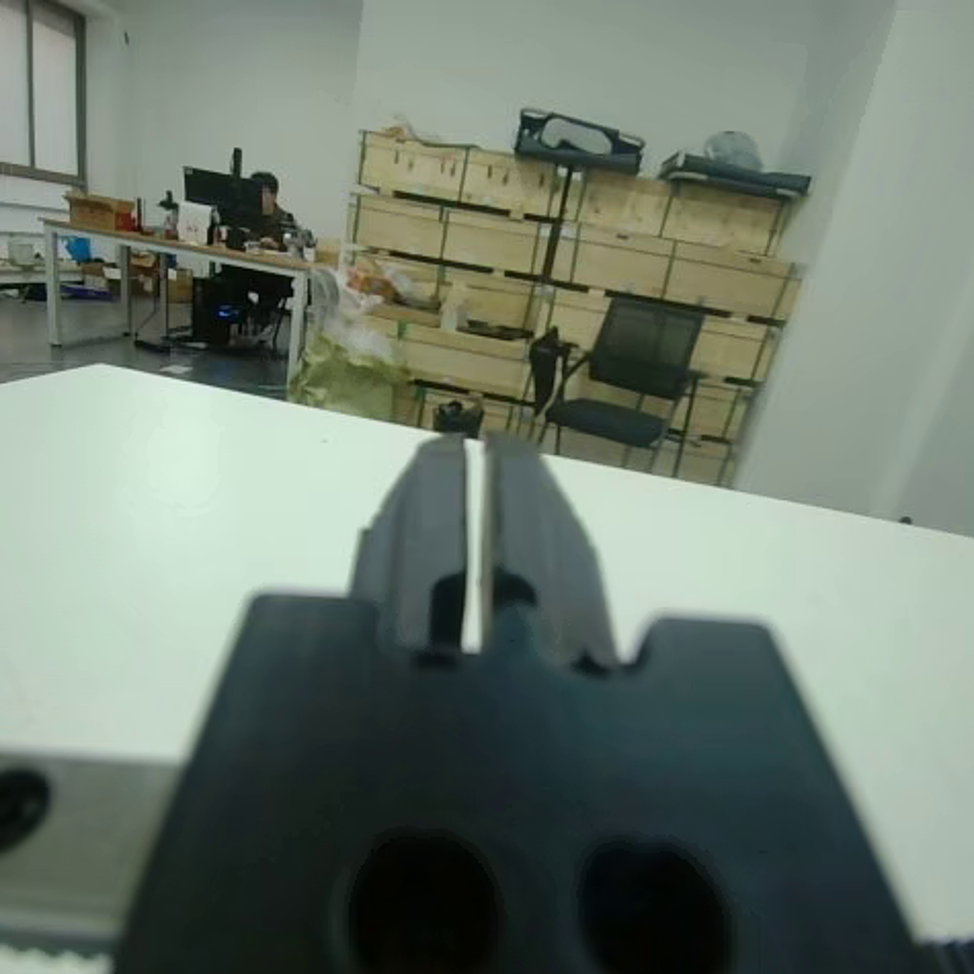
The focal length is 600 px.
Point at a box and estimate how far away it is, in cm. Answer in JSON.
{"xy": [105, 214], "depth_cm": 297.9}
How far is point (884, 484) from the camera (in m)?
2.241
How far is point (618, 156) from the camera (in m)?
2.331
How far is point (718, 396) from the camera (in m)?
2.390
